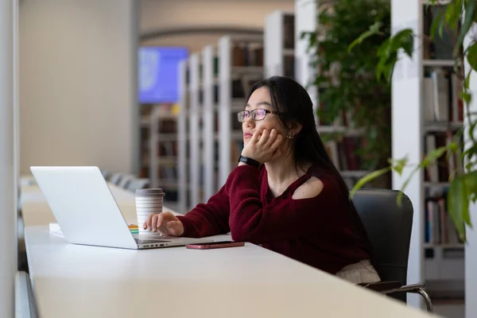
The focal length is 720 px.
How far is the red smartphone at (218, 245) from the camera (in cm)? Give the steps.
Edge pixels: (186, 247), (245, 243)
Real size parallel to the image plane ≈ 15.4 cm
Apparent size = √((245 - 186)² + (247 - 243)²) = 59 px
Depth = focal length × real size / apparent size = 720 × 15.4 / 59 = 187.9 cm
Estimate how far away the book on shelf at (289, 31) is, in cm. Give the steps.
Edge pixels: (288, 13), (288, 48)
Real size parallel to the image plane ≈ 33.5 cm
Apparent size = 48 - 13 = 35 px
Depth = focal length × real size / apparent size = 720 × 33.5 / 35 = 689.1 cm
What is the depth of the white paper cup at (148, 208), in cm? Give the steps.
Edge pixels: (149, 188), (149, 235)
Real size parallel to the image plane ≈ 13.3 cm
Apparent size = 235 - 188 = 47 px
Depth = focal length × real size / apparent size = 720 × 13.3 / 47 = 203.7 cm
